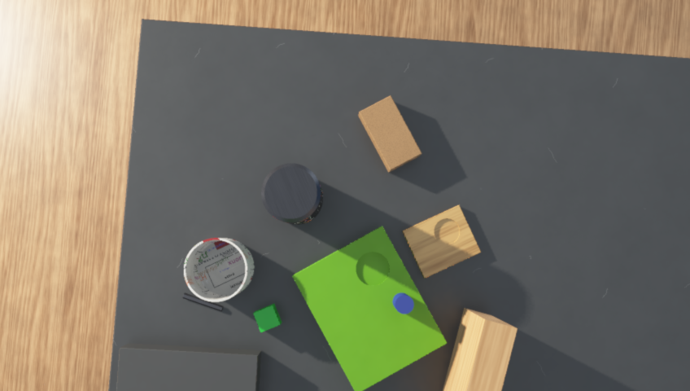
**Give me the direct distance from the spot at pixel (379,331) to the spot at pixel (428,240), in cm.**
roughly 12.9cm

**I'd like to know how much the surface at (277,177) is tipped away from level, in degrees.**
roughly 0°

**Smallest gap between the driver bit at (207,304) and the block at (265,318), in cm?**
roughly 4.0cm

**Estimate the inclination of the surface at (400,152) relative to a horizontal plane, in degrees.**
roughly 0°

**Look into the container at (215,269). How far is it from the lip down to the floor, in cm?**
roughly 6.8cm

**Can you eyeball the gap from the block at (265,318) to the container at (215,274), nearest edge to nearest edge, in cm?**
roughly 3.0cm

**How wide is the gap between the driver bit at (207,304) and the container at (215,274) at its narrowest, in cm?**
roughly 0.9cm

